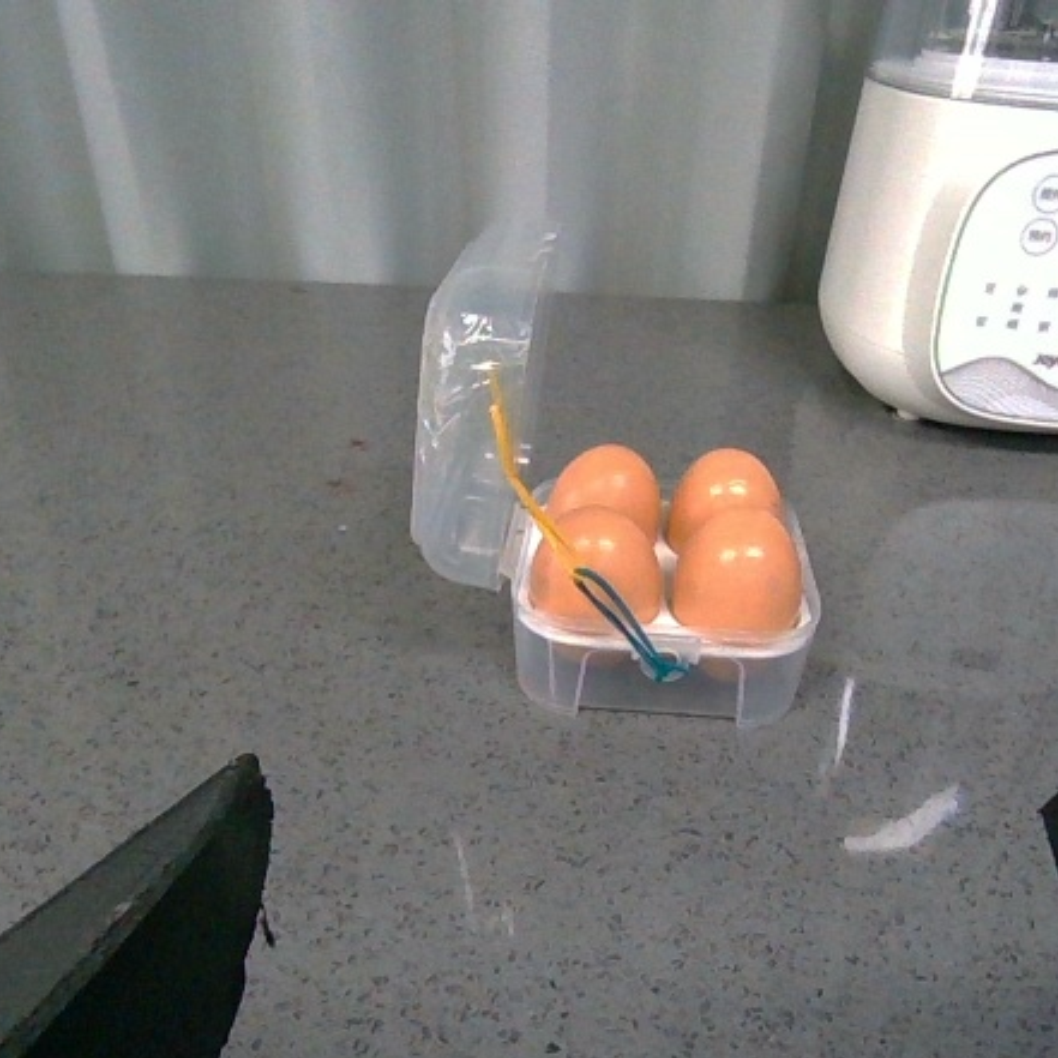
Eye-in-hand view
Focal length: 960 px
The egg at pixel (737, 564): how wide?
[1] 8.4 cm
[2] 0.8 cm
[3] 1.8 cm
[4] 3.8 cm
[4] 3.8 cm
